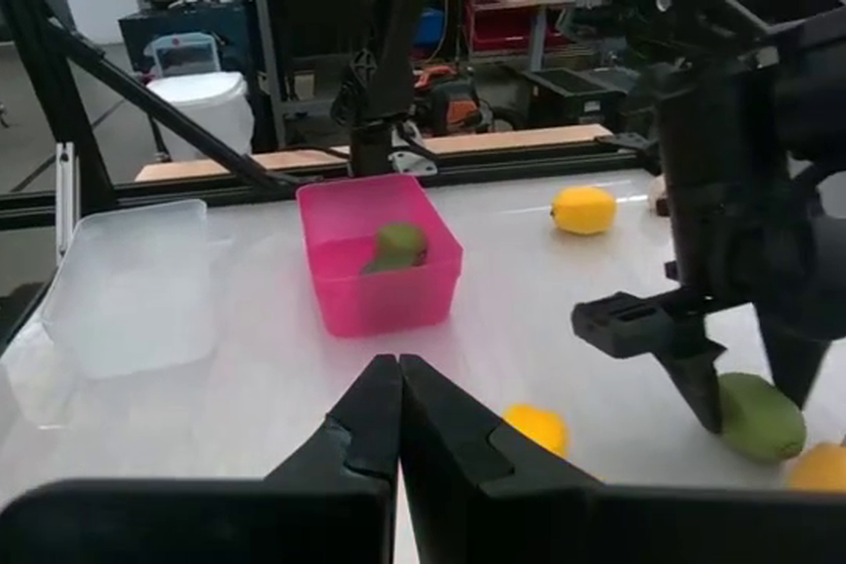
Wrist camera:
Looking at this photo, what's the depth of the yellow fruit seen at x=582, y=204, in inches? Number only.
20.6

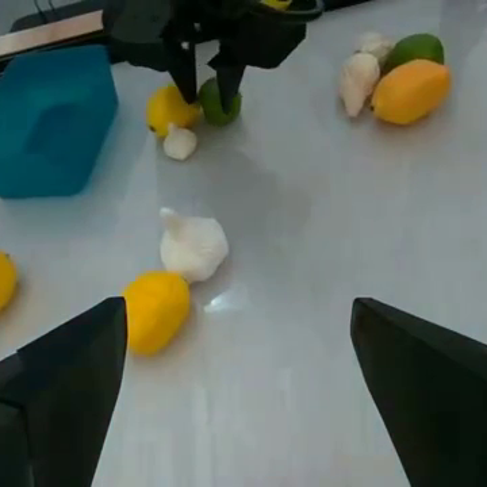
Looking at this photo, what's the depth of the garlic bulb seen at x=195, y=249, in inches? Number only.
13.5

